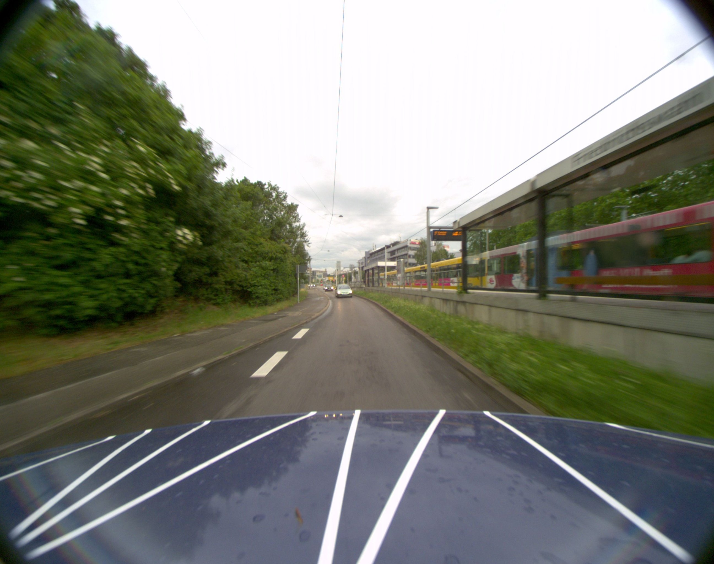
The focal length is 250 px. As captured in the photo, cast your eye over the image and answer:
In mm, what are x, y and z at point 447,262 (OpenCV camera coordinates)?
(8267, -2073, 23177)

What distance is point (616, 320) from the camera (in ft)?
12.5

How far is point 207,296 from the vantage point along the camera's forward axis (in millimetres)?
10333

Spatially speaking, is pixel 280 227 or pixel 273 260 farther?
pixel 280 227

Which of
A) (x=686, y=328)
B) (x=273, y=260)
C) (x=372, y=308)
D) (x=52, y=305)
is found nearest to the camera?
(x=686, y=328)

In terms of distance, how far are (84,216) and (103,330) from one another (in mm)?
3205

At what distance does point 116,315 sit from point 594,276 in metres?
15.8

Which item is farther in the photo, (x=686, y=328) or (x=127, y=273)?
(x=127, y=273)

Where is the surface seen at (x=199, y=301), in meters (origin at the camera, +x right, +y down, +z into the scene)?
(-6.67, 0.69, 10.55)

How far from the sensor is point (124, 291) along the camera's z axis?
603cm

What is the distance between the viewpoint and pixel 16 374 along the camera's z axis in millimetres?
4289

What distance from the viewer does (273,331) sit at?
8527mm

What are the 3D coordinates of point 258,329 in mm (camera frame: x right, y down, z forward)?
(-3543, 1579, 8864)

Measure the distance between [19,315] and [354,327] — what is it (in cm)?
806

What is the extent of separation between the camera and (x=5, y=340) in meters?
5.00

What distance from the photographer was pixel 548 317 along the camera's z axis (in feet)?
16.7

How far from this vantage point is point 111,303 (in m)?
5.68

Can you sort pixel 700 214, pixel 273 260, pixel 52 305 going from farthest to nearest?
pixel 273 260 → pixel 700 214 → pixel 52 305

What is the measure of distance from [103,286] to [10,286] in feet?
4.00

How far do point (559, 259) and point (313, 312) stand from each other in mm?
12329

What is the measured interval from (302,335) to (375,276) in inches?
847

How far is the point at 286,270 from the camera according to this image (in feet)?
55.1

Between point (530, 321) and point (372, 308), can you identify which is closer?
point (530, 321)
